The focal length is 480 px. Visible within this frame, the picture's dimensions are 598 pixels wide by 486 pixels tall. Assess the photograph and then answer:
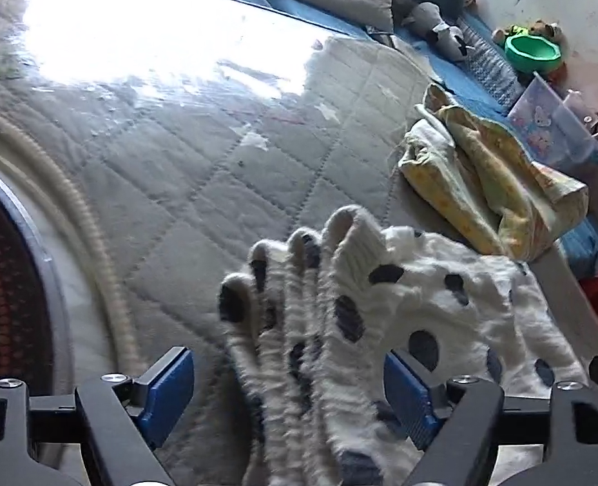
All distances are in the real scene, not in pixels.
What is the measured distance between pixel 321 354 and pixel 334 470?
43 millimetres

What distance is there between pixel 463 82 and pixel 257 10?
1561 mm

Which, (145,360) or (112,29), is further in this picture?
(112,29)

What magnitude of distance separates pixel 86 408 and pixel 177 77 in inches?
10.98

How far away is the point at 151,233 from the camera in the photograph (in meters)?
0.22

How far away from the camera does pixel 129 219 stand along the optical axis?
0.732 feet

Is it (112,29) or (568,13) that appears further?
(568,13)

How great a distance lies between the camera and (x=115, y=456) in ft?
0.23

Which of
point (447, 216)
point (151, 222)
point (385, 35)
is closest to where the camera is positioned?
point (151, 222)

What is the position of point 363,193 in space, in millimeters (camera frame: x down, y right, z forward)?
(-35, 45, 337)

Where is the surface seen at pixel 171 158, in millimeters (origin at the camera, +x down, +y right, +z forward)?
(-48, -72, 263)

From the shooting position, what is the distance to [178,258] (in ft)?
0.73

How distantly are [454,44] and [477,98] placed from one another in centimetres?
34.2

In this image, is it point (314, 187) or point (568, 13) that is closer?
point (314, 187)

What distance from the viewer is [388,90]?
1.600 ft

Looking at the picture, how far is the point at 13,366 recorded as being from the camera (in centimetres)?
15.1

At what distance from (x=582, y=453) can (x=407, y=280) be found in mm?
150

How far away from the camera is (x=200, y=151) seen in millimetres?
279

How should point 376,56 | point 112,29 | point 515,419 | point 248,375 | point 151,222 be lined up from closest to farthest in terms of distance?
point 515,419 → point 248,375 → point 151,222 → point 112,29 → point 376,56

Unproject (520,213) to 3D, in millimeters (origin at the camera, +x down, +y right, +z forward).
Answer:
(-24, 181, 361)

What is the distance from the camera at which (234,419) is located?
18.7 cm

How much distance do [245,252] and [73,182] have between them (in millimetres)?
96

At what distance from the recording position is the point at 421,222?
35.1 centimetres
